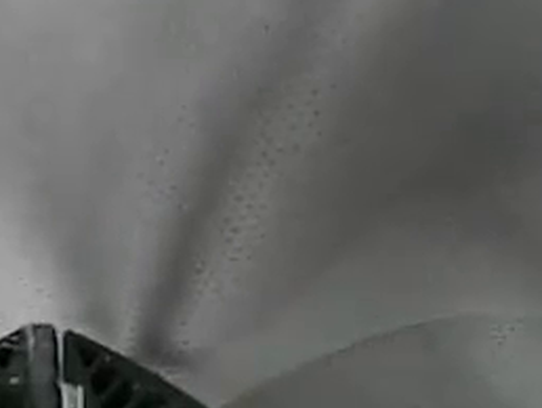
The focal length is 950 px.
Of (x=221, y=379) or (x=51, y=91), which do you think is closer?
(x=51, y=91)

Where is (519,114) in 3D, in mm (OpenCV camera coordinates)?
(39, -14, 163)

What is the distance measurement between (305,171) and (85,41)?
4.2 centimetres

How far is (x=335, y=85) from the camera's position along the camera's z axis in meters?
0.15

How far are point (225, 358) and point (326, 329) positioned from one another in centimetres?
1.9

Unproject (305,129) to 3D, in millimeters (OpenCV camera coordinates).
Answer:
(5, -12, 154)

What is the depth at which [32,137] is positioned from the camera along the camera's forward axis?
146 millimetres

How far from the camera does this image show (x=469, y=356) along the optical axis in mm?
182

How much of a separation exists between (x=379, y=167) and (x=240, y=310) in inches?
1.34

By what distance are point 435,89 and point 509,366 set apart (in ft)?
0.18

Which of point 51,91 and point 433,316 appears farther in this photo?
point 433,316

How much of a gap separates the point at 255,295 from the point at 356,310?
19mm

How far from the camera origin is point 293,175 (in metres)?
0.16

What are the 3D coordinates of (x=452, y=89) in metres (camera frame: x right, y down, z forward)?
(0.028, -0.018, 0.158)

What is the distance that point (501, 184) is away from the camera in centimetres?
16.8

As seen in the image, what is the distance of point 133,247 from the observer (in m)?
0.16

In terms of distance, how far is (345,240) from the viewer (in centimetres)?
16.7

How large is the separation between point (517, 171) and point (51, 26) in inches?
3.16

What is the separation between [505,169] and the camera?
0.547ft

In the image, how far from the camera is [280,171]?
157mm
